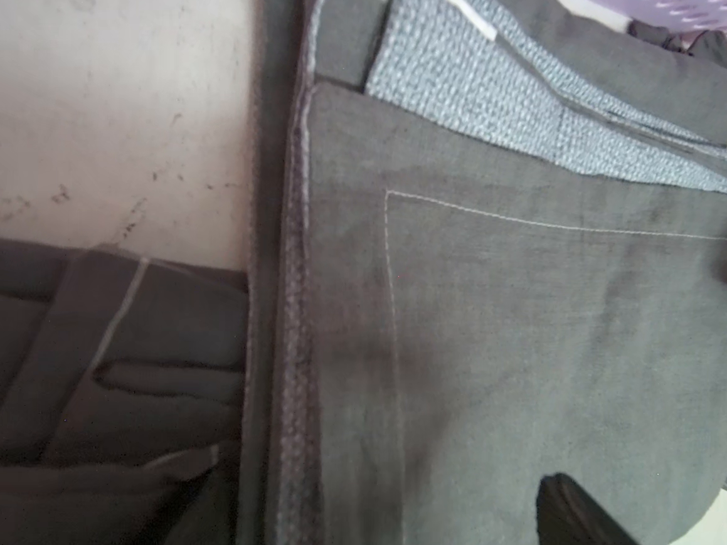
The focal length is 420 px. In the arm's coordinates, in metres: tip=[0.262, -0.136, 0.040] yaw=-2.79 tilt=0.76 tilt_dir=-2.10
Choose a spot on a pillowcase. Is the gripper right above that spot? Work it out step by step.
Pillowcase: pixel (527, 314)
Where the gripper would land: (360, 483)
Offset right in the picture ≈ 0.054 m
Offset up in the picture ≈ 0.034 m
Picture right, in the arm's axes = (cos(yaw), sin(yaw)) = (cos(-2.79), sin(-2.79)) = (-0.939, -0.344)
Picture up, in the arm's axes = (-sin(yaw), cos(yaw)) = (0.344, -0.939)
Move = offset right × picture right + offset up × picture up = 0.054 × (-0.939, -0.344) + 0.034 × (0.344, -0.939) = (-0.039, -0.051) m
Goal = tip + move = (0.262, -0.136) + (-0.039, -0.051) = (0.223, -0.187) m
Length of the move = √((-0.039)² + (-0.051)²) = 0.064 m
Lined up (within 0.02 m)? 0.064 ≥ 0.02, so no
